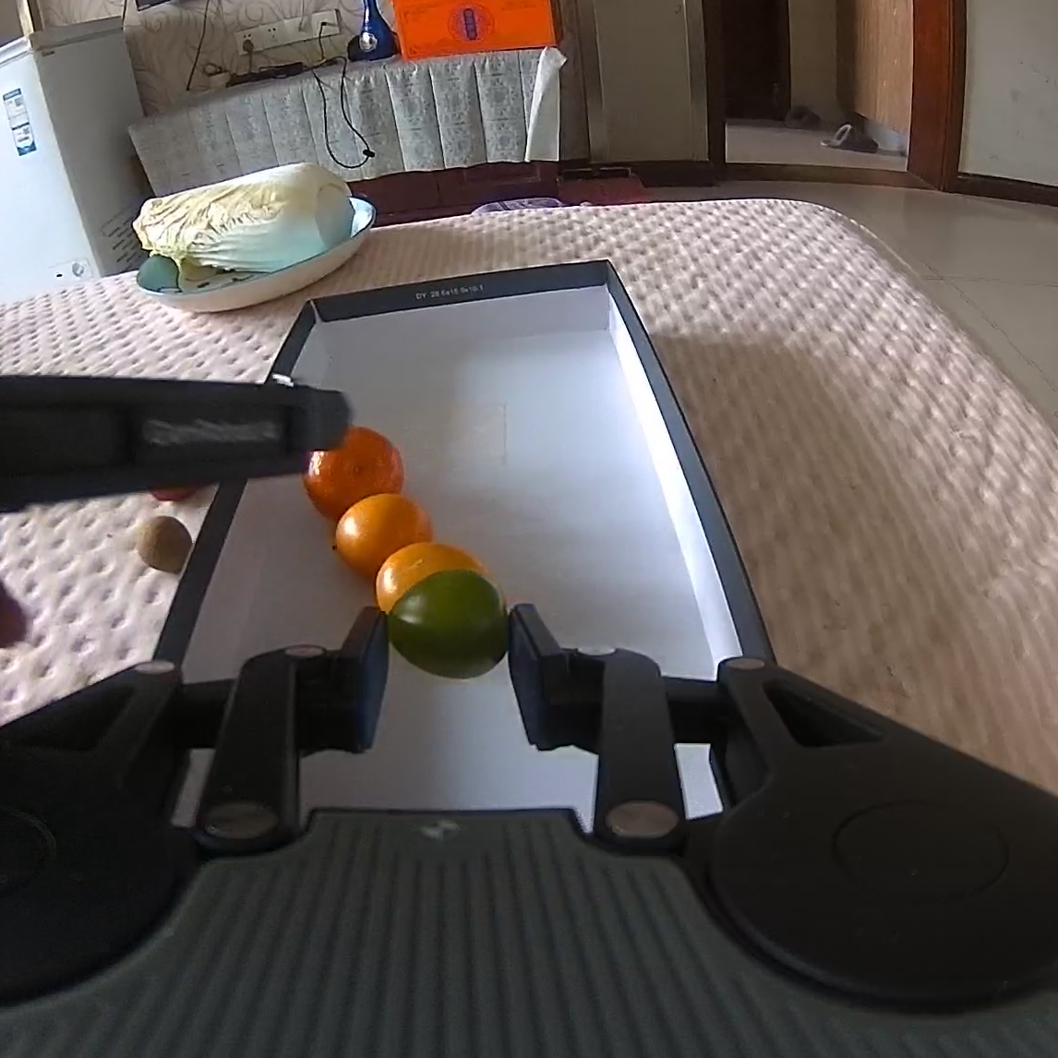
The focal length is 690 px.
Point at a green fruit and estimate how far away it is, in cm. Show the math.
Location: (450, 622)
Opposite edges: (447, 570), (447, 677)
Size in the image = 677 - 570 = 107 px
Physical size ≈ 2.2 cm
Distance = focal length · physical size / size in the image = 690 · 2.2 / 107 = 14.2 cm
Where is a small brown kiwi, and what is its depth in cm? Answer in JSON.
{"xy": [162, 539], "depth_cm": 27.0}
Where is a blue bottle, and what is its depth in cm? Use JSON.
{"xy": [373, 43], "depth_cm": 171.5}
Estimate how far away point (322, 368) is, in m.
0.372
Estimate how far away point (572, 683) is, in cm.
9.4
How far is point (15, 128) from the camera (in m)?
1.448
